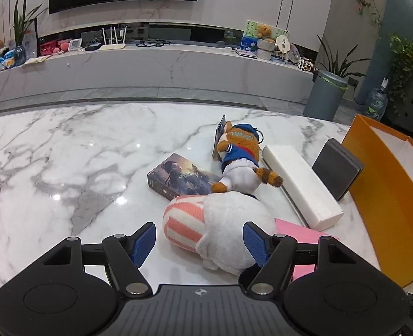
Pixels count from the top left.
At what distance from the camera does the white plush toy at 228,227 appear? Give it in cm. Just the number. 16.4
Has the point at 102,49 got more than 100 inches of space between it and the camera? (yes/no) no
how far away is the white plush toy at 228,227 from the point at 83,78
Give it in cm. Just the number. 155.3
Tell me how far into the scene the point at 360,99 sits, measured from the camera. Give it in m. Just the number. 1.724
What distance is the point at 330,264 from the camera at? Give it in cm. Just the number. 6.6
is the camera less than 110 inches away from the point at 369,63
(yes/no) yes
